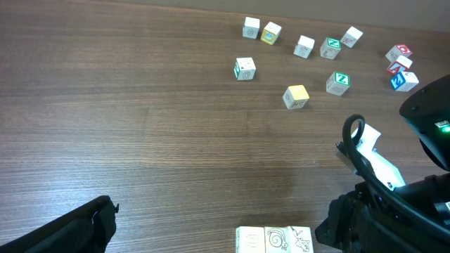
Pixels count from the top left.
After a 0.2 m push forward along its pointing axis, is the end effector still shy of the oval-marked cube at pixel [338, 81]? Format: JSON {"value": true}
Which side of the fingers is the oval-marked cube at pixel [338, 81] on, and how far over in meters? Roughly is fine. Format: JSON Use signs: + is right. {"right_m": 0.21}
